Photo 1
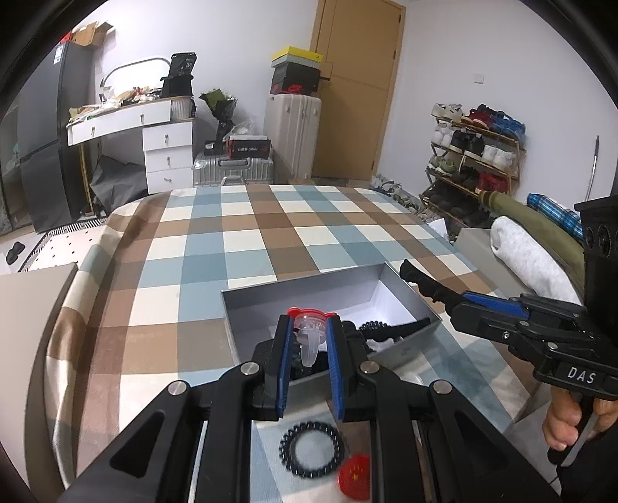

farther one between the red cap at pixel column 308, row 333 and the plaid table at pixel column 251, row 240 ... The plaid table.
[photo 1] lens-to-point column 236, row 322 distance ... 8.6 inches.
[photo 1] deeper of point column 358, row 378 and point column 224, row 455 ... Point column 358, row 378.
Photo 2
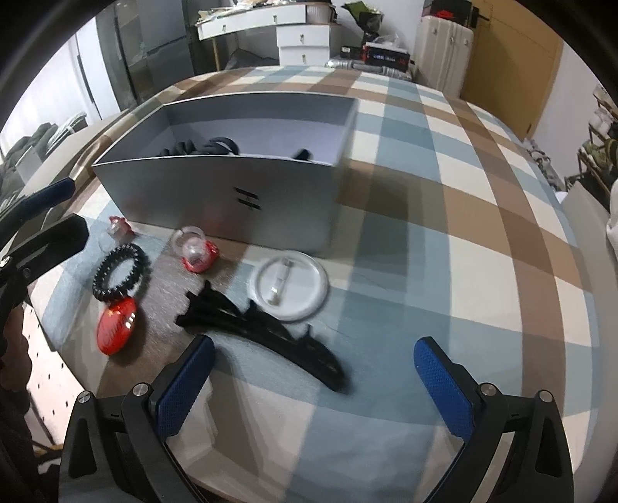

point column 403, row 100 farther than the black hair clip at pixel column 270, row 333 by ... 7.8 inches.
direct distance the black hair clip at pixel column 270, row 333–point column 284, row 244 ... 2.1 inches.
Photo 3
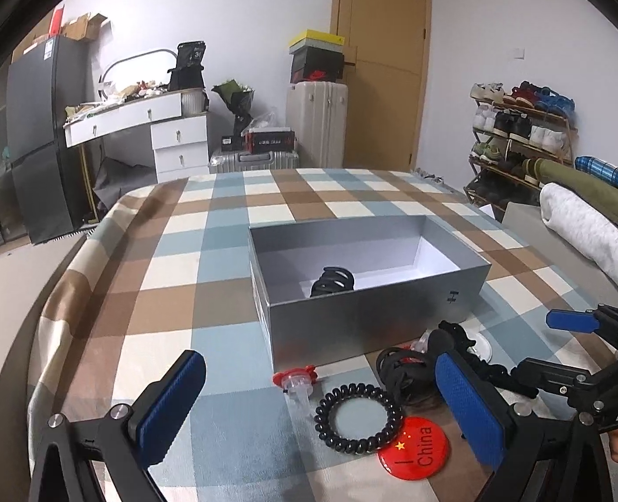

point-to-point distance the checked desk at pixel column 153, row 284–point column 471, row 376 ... 11.0 inches.
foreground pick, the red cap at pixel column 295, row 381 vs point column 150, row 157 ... The red cap at pixel column 295, row 381.
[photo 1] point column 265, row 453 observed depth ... 5.5 inches.
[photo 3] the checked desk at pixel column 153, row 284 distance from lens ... 9.7 inches.
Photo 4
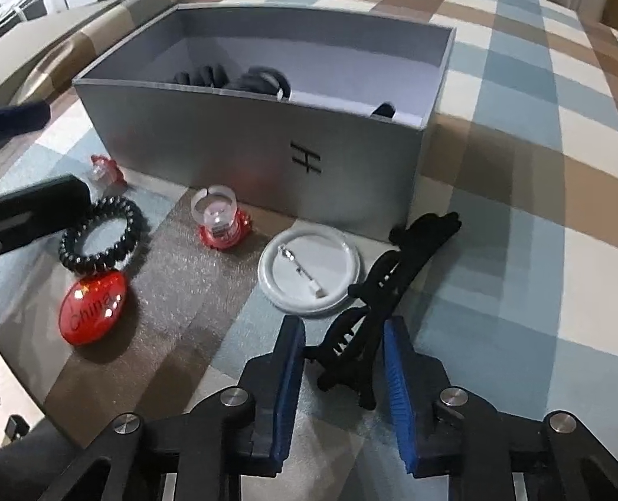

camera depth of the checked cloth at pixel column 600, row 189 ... 6.5 inches.
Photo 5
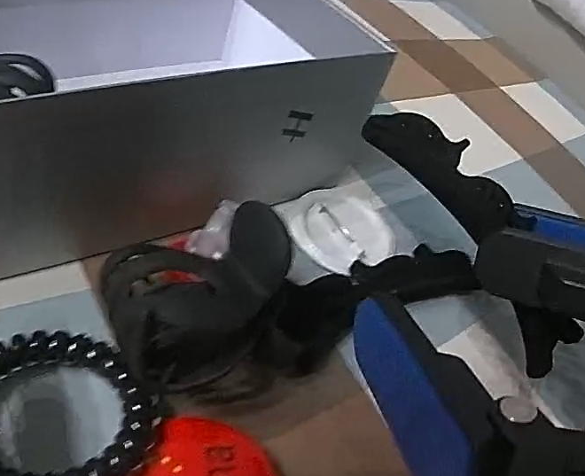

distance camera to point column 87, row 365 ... 5.3 inches.
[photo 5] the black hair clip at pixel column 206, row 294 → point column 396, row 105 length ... 8.2 inches.
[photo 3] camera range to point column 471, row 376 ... 3.0 inches.
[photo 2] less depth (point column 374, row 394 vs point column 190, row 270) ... Point column 374, row 394.
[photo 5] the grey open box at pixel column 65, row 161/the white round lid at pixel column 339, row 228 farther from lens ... The white round lid.
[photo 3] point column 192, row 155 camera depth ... 56.9 inches.
